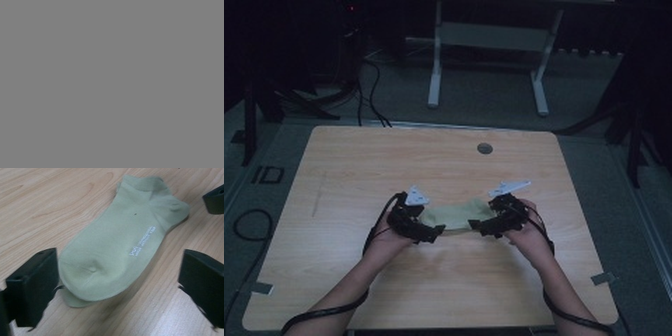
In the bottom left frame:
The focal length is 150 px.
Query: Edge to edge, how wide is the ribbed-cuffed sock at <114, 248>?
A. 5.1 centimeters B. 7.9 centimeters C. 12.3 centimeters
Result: B
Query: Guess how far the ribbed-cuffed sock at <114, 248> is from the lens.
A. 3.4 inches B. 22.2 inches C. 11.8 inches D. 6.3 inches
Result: D
